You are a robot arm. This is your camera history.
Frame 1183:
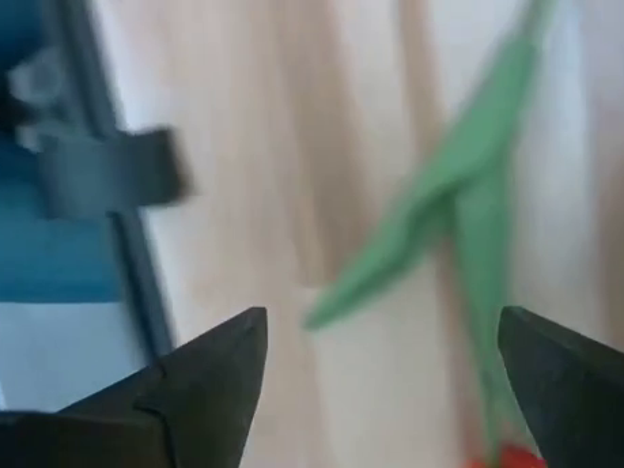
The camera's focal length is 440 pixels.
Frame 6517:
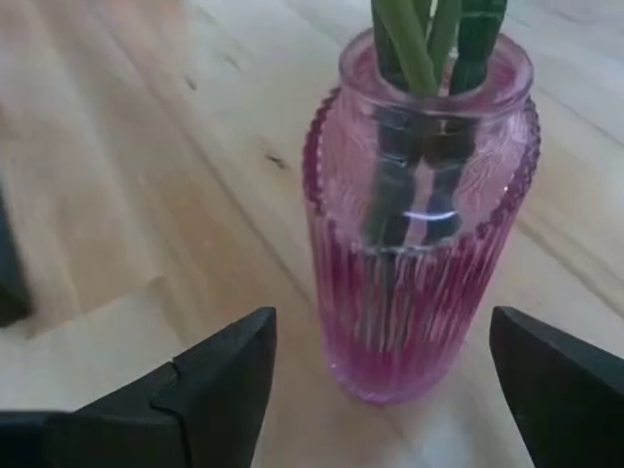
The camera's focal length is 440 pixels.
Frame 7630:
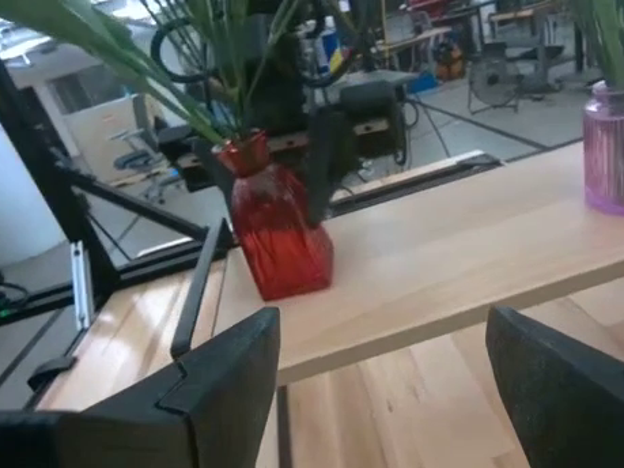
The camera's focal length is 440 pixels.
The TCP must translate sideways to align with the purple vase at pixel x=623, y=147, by 16.6cm to the right.
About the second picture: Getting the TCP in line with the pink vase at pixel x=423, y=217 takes 0.3cm to the right and 3.4cm up.
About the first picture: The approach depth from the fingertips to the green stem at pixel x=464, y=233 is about 2.0cm.
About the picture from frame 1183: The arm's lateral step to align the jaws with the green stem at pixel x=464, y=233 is 2.3cm to the right.
